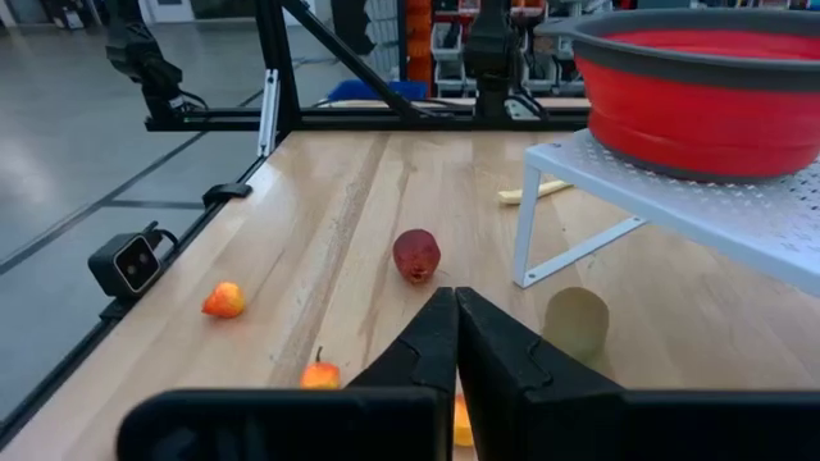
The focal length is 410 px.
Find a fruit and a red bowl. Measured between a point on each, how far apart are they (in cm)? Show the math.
Fruit: pixel (417, 254), depth ≈ 38.1 cm
Red bowl: pixel (701, 76), depth ≈ 20.6 cm
Offset in the image plane ≈ 17.2 cm
Depth offset = 38.1 − 20.6 = 17.5 cm
Straight-line distance = √(offset in the image plane² + depth offset²) = √(17.2² + 17.5²) = 24.5 cm
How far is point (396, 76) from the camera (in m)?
2.71
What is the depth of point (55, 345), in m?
1.48
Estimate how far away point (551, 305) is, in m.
0.32
